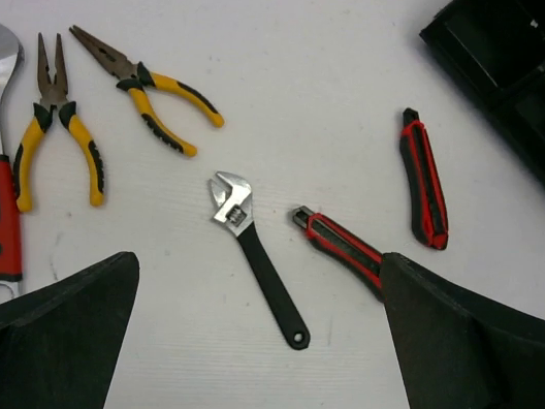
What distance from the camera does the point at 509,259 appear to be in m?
0.476

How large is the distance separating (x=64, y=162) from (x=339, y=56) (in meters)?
0.303

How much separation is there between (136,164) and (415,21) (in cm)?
36.7

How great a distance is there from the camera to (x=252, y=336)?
382 millimetres

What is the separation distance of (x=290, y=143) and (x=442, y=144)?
18.8cm

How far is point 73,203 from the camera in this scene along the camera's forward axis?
0.357 metres

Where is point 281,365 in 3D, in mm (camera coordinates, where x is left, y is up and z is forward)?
(-8, -156, 386)

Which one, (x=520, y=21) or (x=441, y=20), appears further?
(x=520, y=21)

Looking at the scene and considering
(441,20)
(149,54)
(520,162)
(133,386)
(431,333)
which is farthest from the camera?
(520,162)

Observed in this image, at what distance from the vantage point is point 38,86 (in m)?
0.362

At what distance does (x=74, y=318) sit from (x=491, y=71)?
1.712 feet

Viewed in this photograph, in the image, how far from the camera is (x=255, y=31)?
1.405ft

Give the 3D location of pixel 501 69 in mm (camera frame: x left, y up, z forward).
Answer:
(-274, 161, 482)

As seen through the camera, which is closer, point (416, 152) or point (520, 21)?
point (416, 152)

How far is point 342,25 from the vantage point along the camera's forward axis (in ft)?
1.502

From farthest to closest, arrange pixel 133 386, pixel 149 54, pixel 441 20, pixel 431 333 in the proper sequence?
pixel 441 20 → pixel 149 54 → pixel 133 386 → pixel 431 333

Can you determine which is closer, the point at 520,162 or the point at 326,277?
the point at 326,277

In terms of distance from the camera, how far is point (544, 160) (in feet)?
1.523

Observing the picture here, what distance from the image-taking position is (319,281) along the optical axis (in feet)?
1.339

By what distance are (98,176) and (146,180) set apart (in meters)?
0.042

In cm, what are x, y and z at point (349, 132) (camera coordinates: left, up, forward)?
(-8.4, 7.8, 44.1)

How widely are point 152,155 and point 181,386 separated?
21.5cm

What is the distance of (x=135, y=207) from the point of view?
0.371 meters
